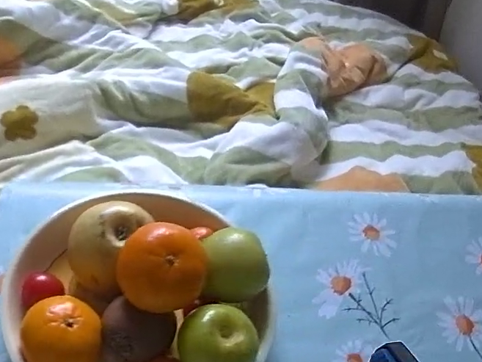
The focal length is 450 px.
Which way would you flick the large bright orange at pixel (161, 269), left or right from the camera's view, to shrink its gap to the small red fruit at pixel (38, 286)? Left.
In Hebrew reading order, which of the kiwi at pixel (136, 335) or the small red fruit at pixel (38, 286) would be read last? The small red fruit.
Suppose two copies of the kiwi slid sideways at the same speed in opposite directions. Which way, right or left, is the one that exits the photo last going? Right.
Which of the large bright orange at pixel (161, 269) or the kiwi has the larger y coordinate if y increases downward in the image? The kiwi.
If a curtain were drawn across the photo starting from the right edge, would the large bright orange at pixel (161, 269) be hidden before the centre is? No.
